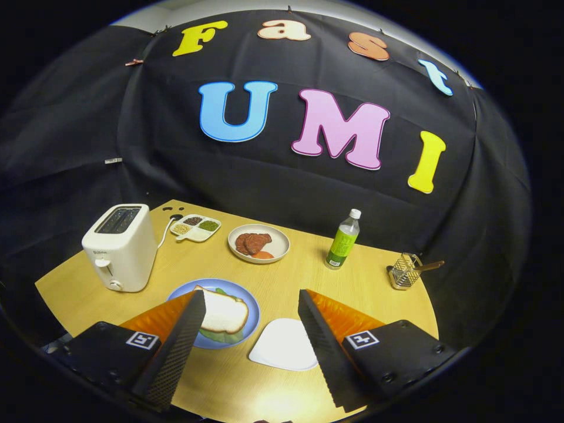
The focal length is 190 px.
**Question:** Find a small square black-and-white marker. Give the pixel, then the depth in meters.
**Answer:** [143, 339], 0.051 metres

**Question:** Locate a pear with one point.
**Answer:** This image doesn't seem to have a pear in it.

**Question:** Estimate depth: the surface at [112, 113]. (in meters)
**Answer:** 0.577 metres

